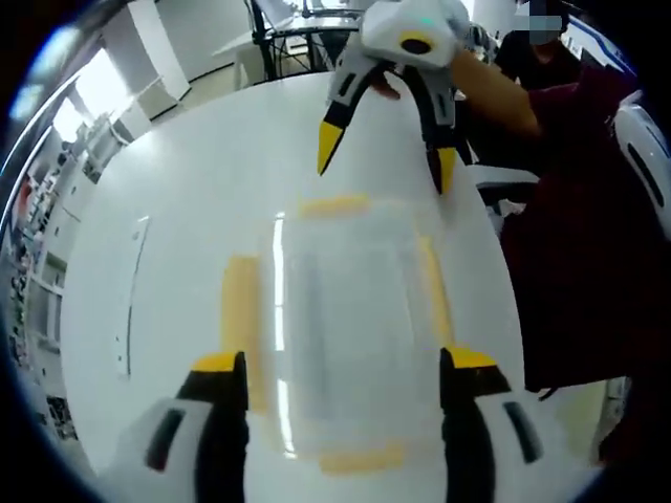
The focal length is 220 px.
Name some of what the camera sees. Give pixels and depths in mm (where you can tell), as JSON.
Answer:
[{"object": "white table", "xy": [157, 189], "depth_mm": 336}, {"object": "clear storage box", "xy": [341, 314]}, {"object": "thin strip", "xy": [131, 293]}]

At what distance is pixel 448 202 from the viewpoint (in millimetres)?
270

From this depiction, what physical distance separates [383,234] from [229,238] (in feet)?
0.66

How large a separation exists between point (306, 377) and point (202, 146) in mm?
475

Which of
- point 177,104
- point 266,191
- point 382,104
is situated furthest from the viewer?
point 177,104

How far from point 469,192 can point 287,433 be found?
1.271 feet

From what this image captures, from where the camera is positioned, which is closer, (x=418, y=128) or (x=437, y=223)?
(x=437, y=223)

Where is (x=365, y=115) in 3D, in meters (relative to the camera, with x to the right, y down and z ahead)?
(0.048, -0.253, 0.359)

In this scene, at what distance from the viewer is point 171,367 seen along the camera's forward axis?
200 mm

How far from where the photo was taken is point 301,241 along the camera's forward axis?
0.26m

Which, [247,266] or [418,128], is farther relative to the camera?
[418,128]

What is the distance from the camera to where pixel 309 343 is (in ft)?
0.70

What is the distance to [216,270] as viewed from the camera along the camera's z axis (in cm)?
25.3

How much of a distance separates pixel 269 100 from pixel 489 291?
57.5 centimetres

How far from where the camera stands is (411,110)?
14.33 inches

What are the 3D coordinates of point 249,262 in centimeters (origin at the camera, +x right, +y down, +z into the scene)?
(-11.1, 1.5, 25.4)

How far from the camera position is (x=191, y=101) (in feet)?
7.47

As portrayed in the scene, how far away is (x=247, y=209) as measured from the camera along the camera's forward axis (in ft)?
0.94
